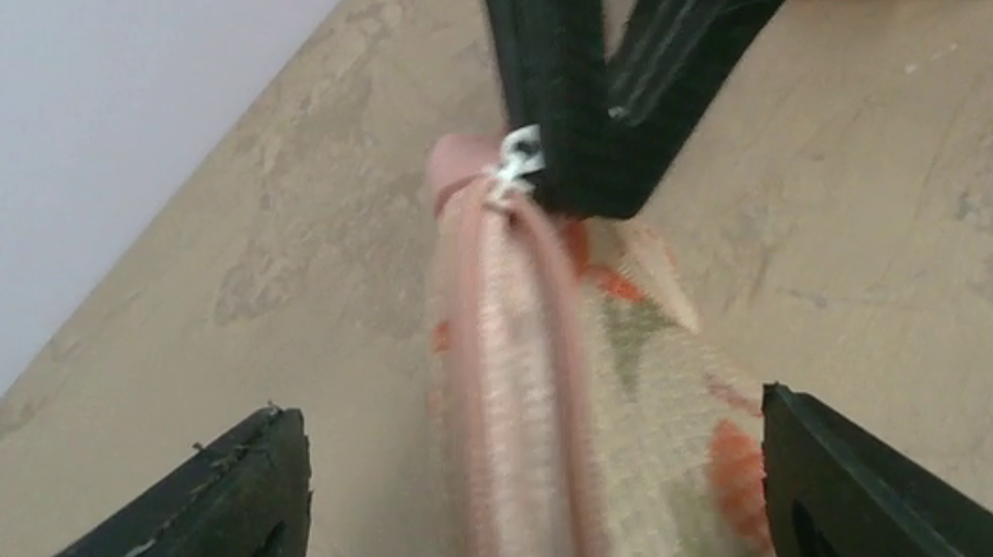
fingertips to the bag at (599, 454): 0.009 m
